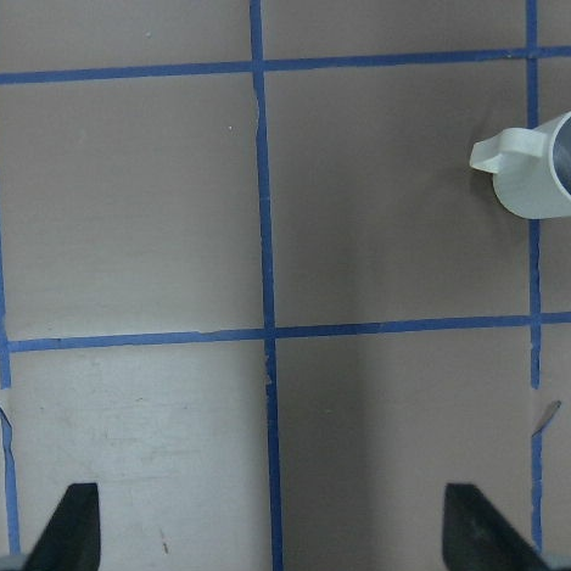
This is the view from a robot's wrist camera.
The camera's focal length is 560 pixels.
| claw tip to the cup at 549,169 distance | 36.6 cm |
